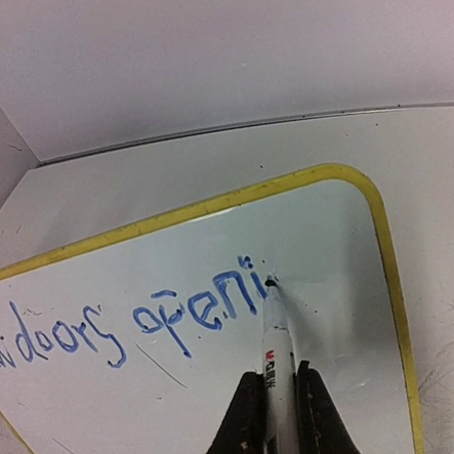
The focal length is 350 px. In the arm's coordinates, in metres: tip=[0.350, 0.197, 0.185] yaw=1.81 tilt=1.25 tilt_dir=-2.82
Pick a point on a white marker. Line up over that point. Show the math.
White marker: at (279, 347)
Going straight down, the gripper lands at: (346, 448)
Gap right in the image ≈ -0.001 m
Gap up in the image ≈ 0.012 m
Image right, in the arm's axes = (cos(yaw), sin(yaw)) = (cos(1.81), sin(1.81)) = (-0.237, 0.972)
Image up, in the arm's axes = (-sin(yaw), cos(yaw)) = (-0.972, -0.237)
Move = gap right × image right + gap up × image up = -0.001 × (-0.237, 0.972) + 0.012 × (-0.972, -0.237) = (-0.011, -0.004) m
Goal = tip + move = (0.350, 0.197) + (-0.011, -0.004) = (0.339, 0.193) m
Distance to move = √((-0.011)² + (-0.004)²) = 0.012 m
Lined up before the move (within 0.02 m)? 0.012 < 0.02, so yes
